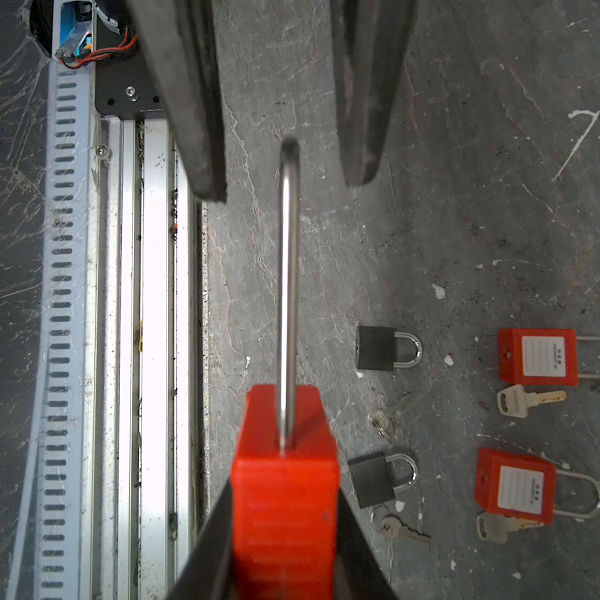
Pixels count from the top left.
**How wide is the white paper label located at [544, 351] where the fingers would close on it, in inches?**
I'd put it at 1.2 inches.

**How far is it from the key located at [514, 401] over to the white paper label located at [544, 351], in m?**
Straight line: 0.043 metres.

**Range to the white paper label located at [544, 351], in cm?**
It's roughly 24.7 centimetres from the lens.

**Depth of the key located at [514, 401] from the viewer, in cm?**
Estimated at 26.3 centimetres.

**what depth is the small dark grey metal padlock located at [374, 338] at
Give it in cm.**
Somewhere near 26.2 centimetres.

